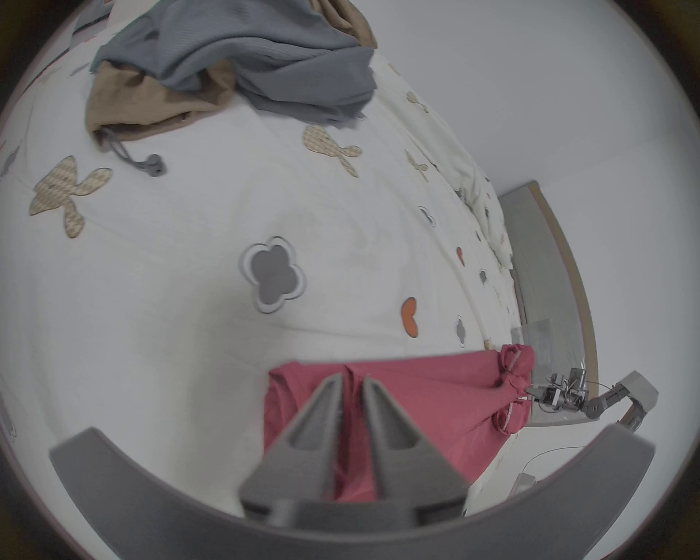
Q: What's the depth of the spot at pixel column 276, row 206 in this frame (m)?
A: 0.131
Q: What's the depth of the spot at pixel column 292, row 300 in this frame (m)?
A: 0.120
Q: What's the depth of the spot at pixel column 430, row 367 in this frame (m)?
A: 0.169
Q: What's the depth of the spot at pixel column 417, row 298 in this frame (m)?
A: 0.210
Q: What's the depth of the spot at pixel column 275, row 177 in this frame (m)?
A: 0.137
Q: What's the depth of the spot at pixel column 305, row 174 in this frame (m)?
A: 0.158
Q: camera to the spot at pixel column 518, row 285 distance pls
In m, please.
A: 0.899
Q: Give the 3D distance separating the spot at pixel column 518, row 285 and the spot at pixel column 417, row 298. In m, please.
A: 1.163
